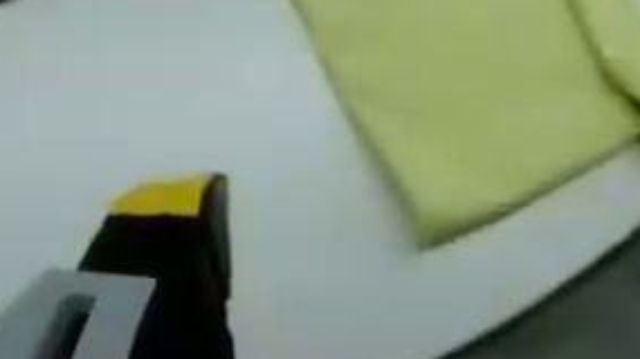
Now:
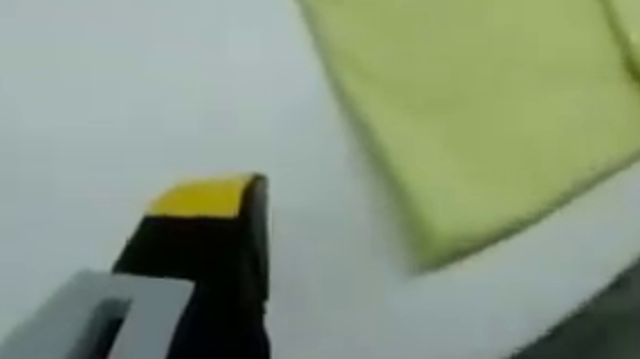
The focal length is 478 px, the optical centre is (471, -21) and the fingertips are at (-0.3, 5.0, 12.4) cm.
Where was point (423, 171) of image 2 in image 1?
[418, 170]
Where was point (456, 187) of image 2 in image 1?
[450, 180]
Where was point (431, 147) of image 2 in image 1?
[425, 151]
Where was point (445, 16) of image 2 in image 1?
[434, 48]
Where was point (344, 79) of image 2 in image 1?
[356, 107]
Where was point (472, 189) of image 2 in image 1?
[463, 181]
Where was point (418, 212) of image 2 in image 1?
[416, 201]
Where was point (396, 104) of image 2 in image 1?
[398, 121]
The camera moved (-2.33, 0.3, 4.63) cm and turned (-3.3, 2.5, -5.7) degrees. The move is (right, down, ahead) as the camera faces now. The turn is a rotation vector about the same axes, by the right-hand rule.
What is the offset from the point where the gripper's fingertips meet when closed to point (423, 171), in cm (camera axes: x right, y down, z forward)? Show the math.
Same point in image 1: (418, 170)
Lens distortion: small
Without the rotation = (418, 170) rotated by (3.3, -2.5, 5.7) degrees = (381, 133)
Disparity in x = 381 - 423 = -42 px
Pixels from centre = 381 - 471 = -90 px
Depth = (focal length * move right - pixels from centre * move ahead) / disparity = (478 * (-2.33) - (-90) * 4.63) / (-42) = (-1113.74 - (-416.7)) / (-42) = -697.04 / (-42) = 16.6 cm
Right of the camera ~ -1.8 cm
Down from the camera ~ 7.1 cm
From the fingertips = (right, down, depth) - fingertips = (-1.8, 7.1, 16.6) - (-0.3, 5.0, 12.4) = (-1.5, 2.1, 4.2) cm
Between the fingers? no
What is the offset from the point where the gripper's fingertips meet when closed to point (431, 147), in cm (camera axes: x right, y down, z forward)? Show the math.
Same point in image 1: (425, 151)
Lens distortion: too large to triangulate
Depth ~ 17.0 cm
Right of the camera ~ -1.5 cm
Down from the camera ~ 6.3 cm
From the fingertips = (right, down, depth) - fingertips = (-1.5, 6.3, 17.0) - (-0.3, 5.0, 12.4) = (-1.2, 1.3, 4.6) cm
Between the fingers? no
